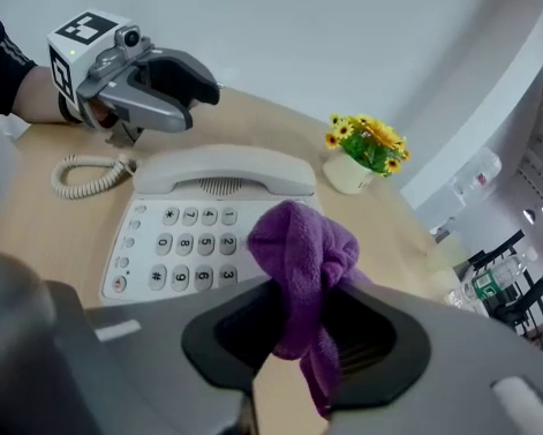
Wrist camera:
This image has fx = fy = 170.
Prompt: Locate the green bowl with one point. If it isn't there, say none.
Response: none

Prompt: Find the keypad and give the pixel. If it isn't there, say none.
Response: (181, 247)

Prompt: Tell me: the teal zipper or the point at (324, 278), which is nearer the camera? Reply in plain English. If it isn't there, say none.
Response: none

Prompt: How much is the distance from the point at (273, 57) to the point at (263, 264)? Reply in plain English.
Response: The straight-line distance between the point at (273, 57) and the point at (263, 264) is 0.669 m.

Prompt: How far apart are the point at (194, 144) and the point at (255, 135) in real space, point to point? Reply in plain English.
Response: The distance of the point at (194, 144) from the point at (255, 135) is about 0.150 m.

